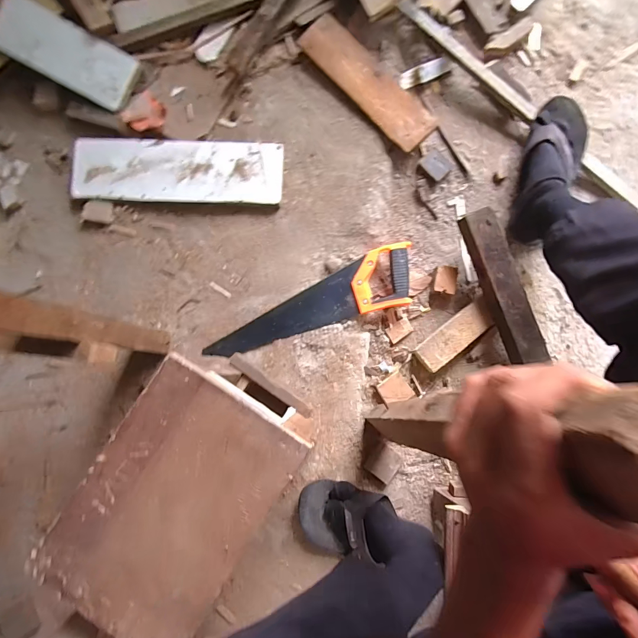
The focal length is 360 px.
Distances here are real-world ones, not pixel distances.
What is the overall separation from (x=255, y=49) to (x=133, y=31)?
0.816 ft

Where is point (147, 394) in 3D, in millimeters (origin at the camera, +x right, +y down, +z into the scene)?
(-219, 98, 464)

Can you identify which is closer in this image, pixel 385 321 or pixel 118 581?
pixel 118 581

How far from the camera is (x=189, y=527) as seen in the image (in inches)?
17.35

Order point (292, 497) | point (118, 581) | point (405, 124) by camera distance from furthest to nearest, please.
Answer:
point (405, 124) > point (292, 497) > point (118, 581)

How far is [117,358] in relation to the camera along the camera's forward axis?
67.3 centimetres

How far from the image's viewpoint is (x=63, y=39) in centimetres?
71.6

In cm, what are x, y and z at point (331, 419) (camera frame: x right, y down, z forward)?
(2.4, 19.0, 65.6)

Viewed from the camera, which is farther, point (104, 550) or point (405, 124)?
point (405, 124)

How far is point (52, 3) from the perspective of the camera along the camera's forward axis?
2.487 ft

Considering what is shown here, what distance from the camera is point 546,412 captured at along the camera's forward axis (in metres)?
0.141

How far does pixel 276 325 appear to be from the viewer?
0.689 metres

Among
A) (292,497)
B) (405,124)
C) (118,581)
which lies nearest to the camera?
(118,581)

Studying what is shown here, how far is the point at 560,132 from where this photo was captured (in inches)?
26.15

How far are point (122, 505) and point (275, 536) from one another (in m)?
0.292

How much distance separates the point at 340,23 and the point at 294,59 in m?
0.110

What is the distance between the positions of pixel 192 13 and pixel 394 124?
46.6 cm

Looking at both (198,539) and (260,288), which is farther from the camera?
(260,288)

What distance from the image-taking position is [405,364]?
0.696 meters

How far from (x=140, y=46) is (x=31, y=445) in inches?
31.59

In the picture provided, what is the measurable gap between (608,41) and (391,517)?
1.076 m

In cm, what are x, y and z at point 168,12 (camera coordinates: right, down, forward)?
(-29.7, -60.7, 76.3)

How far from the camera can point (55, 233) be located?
2.448 feet
